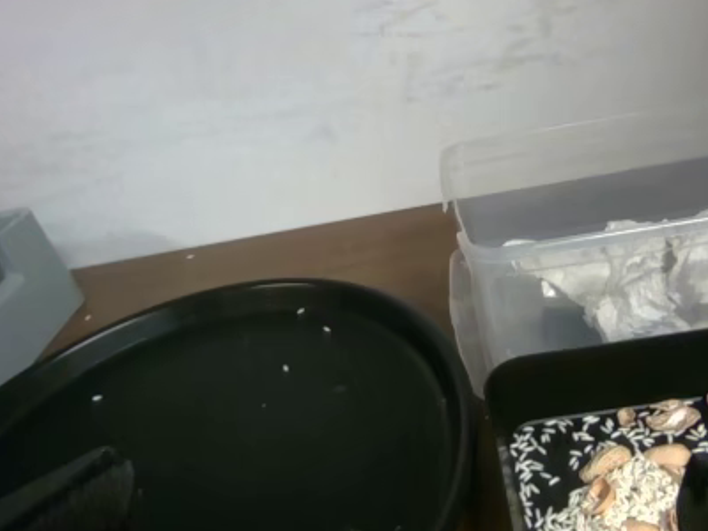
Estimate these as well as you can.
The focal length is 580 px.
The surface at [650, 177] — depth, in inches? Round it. 18 in
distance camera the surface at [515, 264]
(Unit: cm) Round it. 29 cm
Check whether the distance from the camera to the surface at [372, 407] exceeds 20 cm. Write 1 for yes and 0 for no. 1
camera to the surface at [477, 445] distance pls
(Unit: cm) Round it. 30 cm
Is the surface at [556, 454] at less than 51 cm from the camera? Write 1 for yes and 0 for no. 1
